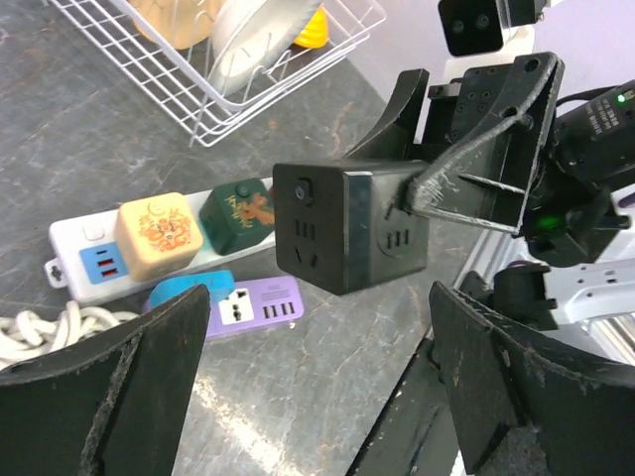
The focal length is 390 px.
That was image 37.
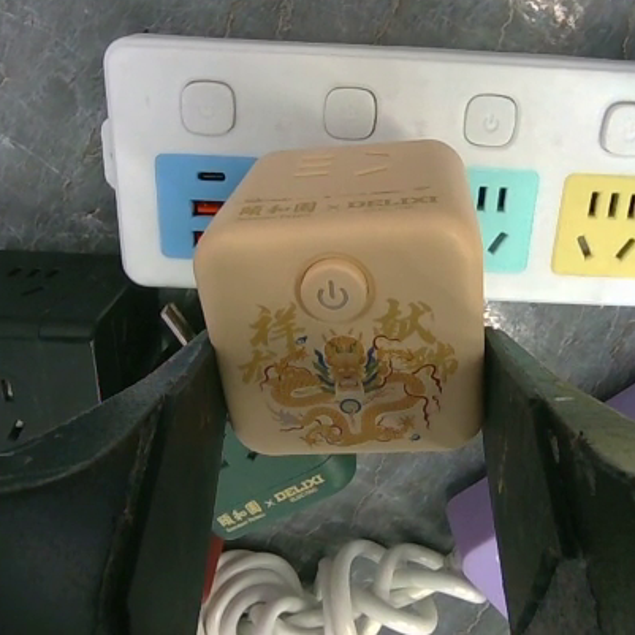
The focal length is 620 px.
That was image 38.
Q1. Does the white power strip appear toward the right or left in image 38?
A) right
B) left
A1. A

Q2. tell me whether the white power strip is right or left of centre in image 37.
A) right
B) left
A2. B

